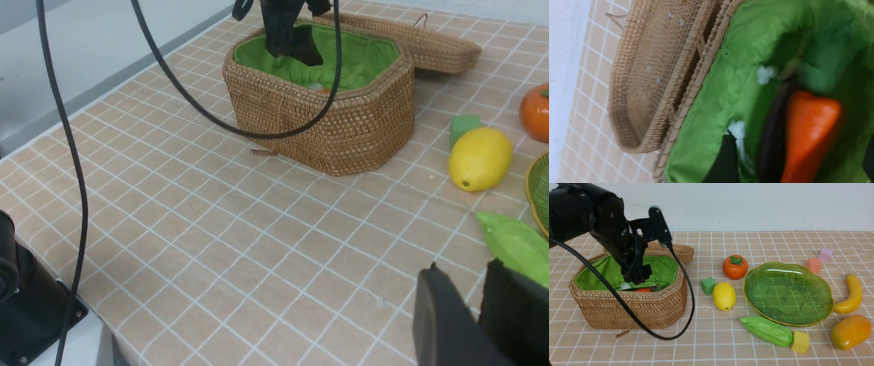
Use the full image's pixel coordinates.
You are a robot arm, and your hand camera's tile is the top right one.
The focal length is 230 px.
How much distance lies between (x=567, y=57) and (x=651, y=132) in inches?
11.86

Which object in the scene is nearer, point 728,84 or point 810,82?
point 810,82

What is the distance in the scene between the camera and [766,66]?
0.757 feet

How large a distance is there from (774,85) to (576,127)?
1.475ft

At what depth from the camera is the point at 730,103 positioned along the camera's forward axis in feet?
0.80

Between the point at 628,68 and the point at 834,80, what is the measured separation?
29.7 centimetres

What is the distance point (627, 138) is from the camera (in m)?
0.32

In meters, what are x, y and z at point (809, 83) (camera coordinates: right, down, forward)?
(0.081, -0.009, 0.193)

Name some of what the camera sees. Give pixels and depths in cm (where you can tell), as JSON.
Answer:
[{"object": "eggplant", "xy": [772, 142]}, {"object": "carrot", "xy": [810, 132], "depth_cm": 18.2}]

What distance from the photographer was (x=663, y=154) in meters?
0.21

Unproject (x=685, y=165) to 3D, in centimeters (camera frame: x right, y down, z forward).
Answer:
(-2.8, 7.2, 23.1)

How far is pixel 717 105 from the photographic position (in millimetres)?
235

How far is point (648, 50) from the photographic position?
34.3cm

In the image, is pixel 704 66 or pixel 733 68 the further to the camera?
pixel 733 68

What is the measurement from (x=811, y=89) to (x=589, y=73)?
0.42m

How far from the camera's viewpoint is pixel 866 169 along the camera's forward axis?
116 mm

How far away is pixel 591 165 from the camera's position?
0.48 metres

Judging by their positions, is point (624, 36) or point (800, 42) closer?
point (800, 42)
